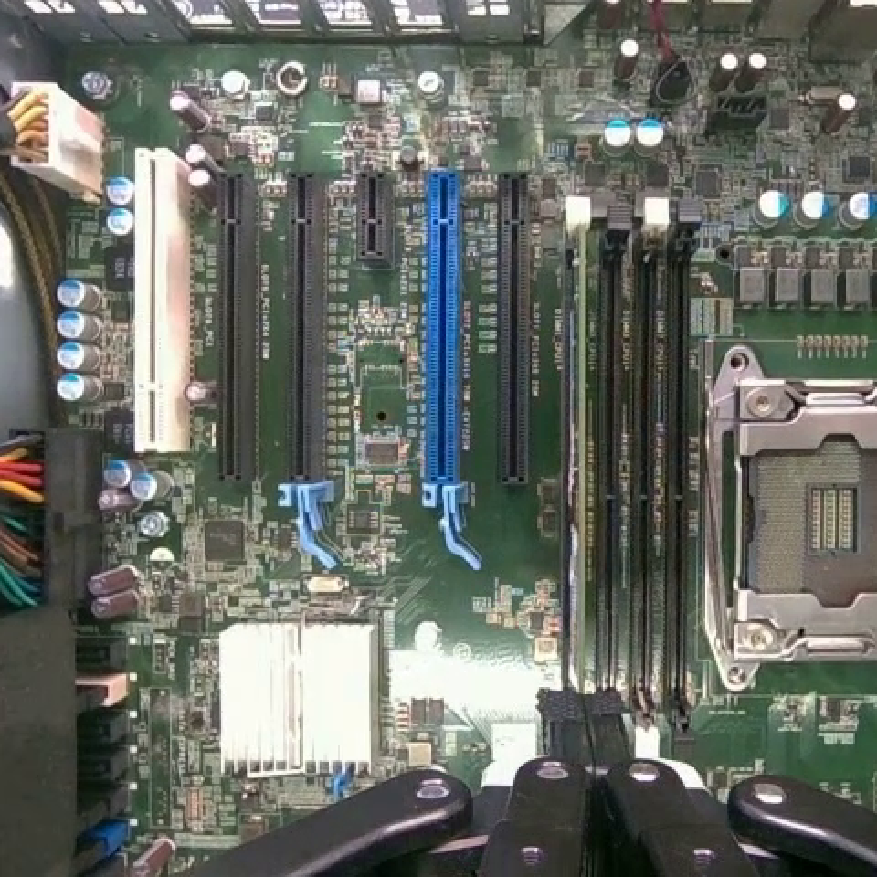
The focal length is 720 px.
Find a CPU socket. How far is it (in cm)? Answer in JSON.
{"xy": [834, 519], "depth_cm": 21.6}
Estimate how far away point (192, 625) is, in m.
0.216
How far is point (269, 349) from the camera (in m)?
0.217
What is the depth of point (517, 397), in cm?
21.4
